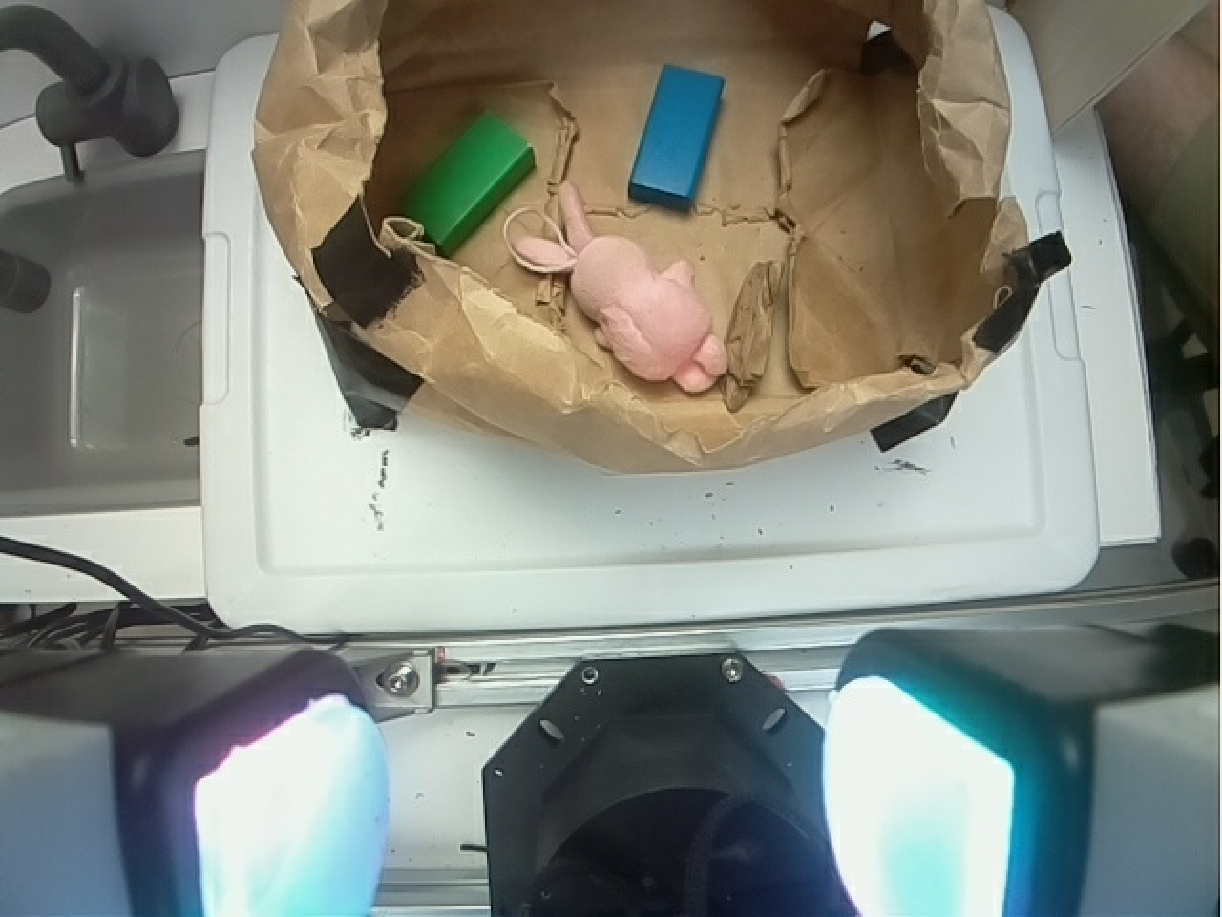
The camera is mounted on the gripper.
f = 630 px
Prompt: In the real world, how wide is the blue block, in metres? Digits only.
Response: 0.030

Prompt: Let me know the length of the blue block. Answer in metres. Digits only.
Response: 0.065

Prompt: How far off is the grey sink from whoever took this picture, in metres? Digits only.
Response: 0.302

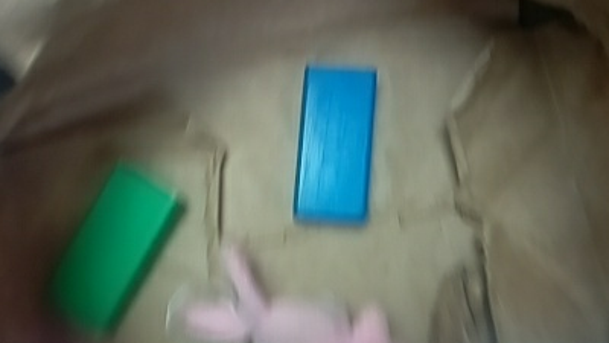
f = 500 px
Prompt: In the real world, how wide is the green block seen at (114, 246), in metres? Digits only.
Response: 0.032

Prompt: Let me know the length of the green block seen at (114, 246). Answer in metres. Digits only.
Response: 0.068

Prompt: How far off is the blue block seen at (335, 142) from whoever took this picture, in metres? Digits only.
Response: 0.203

